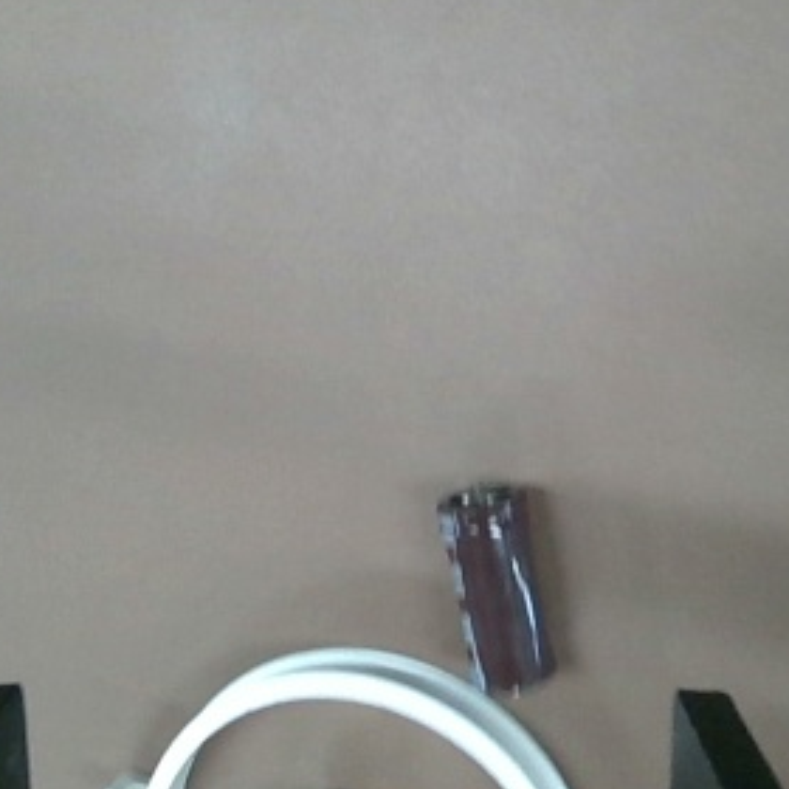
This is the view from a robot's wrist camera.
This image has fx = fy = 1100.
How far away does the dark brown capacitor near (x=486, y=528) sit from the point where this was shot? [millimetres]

346 mm

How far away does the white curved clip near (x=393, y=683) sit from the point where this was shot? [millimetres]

361 mm

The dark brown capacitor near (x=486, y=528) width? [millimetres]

24 mm

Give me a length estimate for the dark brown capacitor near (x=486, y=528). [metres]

0.066 m

